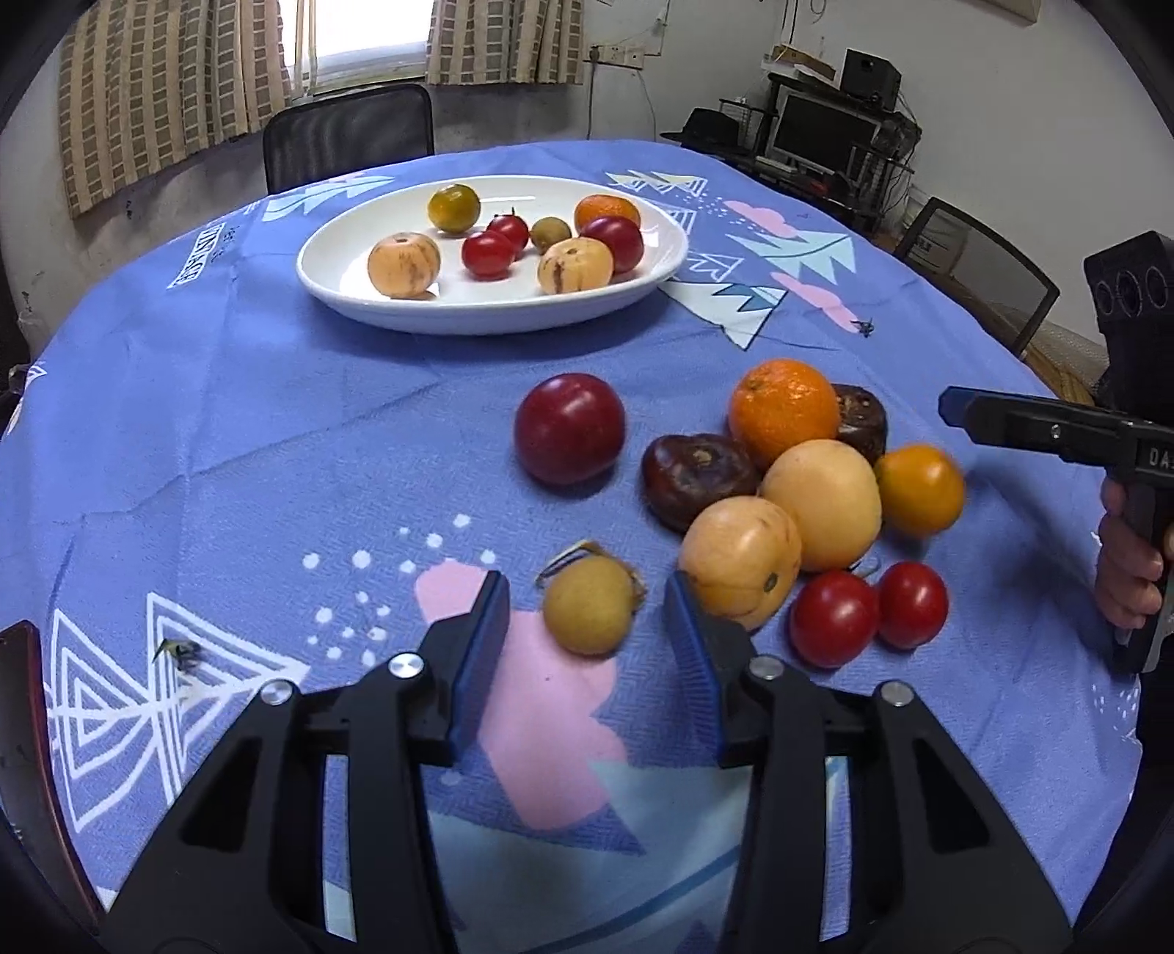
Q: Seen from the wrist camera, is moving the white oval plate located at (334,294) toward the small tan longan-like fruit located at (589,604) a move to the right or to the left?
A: right
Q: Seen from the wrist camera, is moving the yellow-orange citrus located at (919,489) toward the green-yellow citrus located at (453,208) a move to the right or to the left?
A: left
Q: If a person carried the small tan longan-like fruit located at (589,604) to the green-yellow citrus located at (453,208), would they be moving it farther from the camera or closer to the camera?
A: farther
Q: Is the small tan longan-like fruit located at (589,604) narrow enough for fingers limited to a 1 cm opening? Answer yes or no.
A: no
